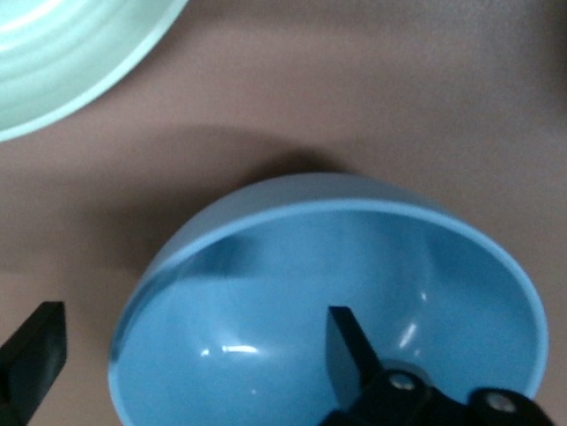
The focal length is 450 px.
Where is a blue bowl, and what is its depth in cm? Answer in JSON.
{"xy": [219, 349], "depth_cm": 18.7}
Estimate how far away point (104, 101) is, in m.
0.16
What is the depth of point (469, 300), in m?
0.15
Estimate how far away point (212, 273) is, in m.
0.18
